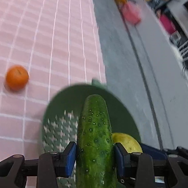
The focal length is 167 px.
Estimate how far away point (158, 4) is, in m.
1.881
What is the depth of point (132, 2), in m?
1.920
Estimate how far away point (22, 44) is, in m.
0.326
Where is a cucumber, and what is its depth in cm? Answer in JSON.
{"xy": [95, 143], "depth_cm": 13.5}
